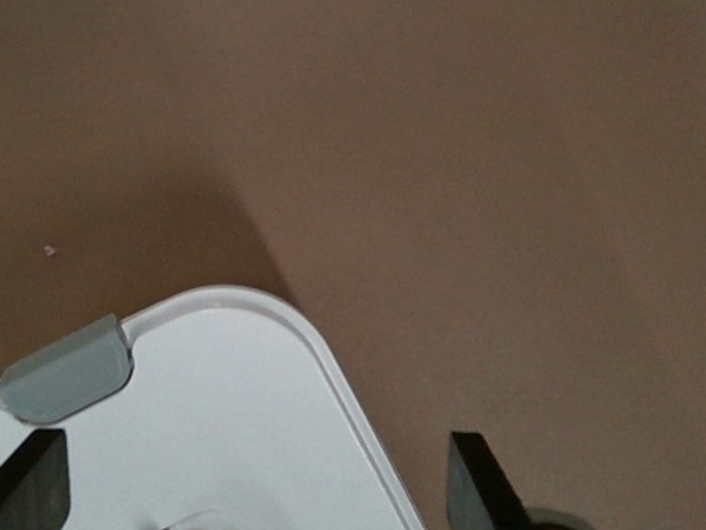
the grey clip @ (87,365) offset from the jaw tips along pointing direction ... 14 centimeters
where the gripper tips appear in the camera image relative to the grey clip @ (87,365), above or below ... Below
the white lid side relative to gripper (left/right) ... Left
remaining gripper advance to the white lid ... 15 centimeters
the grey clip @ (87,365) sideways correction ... Left by 9 centimeters
